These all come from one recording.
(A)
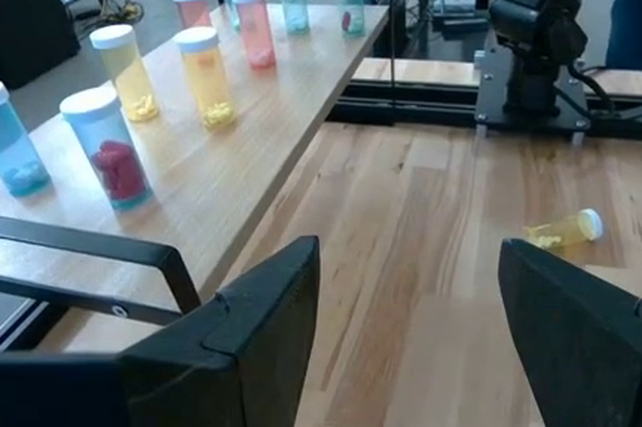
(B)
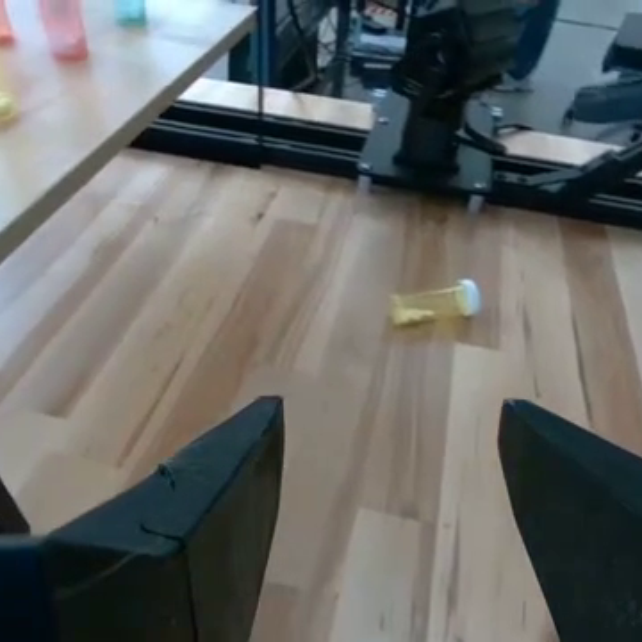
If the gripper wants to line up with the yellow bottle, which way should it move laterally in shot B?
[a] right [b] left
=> a
